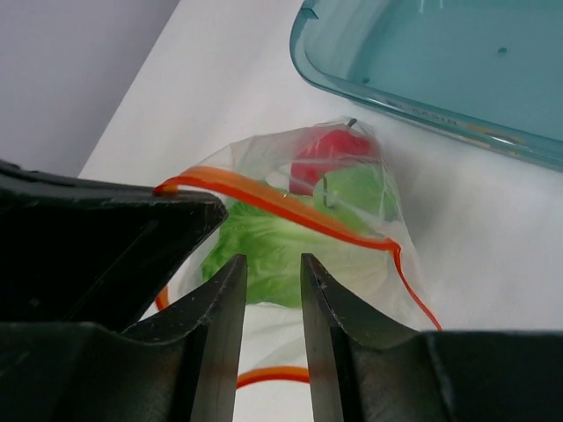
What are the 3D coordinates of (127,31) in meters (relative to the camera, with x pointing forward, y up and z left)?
(0.652, 0.350, 0.295)

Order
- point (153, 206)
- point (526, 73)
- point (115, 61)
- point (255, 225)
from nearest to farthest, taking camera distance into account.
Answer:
point (153, 206) < point (255, 225) < point (526, 73) < point (115, 61)

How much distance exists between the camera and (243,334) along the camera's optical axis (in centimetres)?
37.8

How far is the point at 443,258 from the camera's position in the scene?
304 millimetres

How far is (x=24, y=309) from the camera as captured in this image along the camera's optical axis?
0.107 m

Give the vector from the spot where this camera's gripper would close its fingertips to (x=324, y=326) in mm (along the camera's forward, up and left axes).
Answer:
(-70, -6, -13)

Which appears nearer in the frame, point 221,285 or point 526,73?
point 221,285

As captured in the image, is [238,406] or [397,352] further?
[238,406]

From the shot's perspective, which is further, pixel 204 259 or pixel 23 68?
pixel 23 68

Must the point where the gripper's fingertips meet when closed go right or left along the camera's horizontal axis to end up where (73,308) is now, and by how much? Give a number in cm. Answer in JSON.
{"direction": "left", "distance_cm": 7.2}

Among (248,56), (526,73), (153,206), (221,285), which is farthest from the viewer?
(248,56)

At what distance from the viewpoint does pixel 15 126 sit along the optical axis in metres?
0.591

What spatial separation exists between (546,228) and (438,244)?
82 mm

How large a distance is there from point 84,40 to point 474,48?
625 millimetres

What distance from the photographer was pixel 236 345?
11.3 cm

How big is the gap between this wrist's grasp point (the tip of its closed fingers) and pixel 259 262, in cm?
12.6

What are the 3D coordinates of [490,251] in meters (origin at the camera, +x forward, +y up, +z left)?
(0.289, -0.031, -0.177)

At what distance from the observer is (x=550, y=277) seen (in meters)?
0.265

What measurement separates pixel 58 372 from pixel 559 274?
1.087 ft

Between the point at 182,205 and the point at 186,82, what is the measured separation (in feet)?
1.549

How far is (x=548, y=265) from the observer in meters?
0.267

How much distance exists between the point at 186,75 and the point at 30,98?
0.922 feet

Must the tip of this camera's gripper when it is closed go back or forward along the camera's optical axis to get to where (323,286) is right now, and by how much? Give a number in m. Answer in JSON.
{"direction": "back", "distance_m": 0.044}

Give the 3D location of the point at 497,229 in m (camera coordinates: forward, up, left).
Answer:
(0.291, -0.014, -0.184)

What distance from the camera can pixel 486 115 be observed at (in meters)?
0.320

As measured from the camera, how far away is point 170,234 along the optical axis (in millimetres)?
146

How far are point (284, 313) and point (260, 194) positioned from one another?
0.241m
